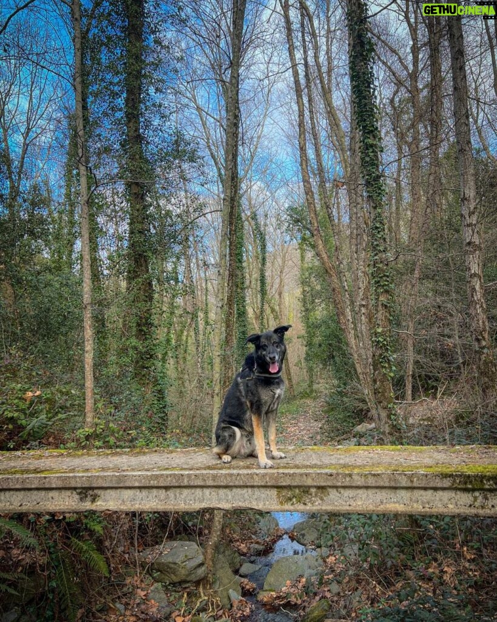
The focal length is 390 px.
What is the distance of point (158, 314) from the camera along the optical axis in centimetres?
1283

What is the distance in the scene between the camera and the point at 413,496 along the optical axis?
3.59 metres

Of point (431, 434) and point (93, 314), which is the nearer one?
point (431, 434)

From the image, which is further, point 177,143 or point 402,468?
point 177,143

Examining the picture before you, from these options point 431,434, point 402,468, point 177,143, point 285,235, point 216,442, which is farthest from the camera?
point 285,235

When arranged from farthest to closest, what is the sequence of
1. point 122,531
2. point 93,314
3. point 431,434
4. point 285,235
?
point 285,235
point 93,314
point 431,434
point 122,531

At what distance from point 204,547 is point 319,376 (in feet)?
57.5

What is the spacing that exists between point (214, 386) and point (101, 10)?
12.1 meters

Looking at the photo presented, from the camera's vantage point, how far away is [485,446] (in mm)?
4547

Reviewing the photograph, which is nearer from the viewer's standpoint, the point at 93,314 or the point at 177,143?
the point at 93,314

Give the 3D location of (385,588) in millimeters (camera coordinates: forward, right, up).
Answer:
(4852, 1705, -3444)

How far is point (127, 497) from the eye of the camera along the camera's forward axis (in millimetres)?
3910

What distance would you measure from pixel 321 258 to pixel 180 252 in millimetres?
4798

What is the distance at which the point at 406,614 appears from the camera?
391 centimetres

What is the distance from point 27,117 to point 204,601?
1897 centimetres

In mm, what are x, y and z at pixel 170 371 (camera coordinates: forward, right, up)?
(16969, -3377, -2625)

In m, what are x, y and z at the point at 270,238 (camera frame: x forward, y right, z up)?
(28.66, 1.60, 5.32)

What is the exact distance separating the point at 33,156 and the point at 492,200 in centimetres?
1717

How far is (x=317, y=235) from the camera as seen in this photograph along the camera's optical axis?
1177 cm

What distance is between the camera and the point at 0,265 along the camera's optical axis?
39.8ft

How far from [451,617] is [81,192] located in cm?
755

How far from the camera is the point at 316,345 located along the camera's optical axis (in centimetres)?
2008

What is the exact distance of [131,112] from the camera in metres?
12.5
